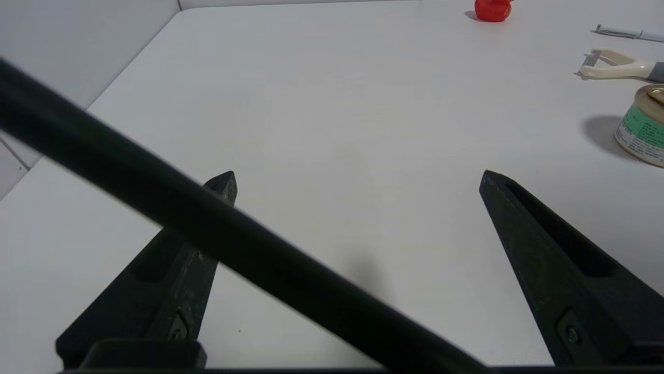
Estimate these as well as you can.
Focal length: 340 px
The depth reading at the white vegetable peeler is 34.1cm.
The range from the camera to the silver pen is 42.1cm.
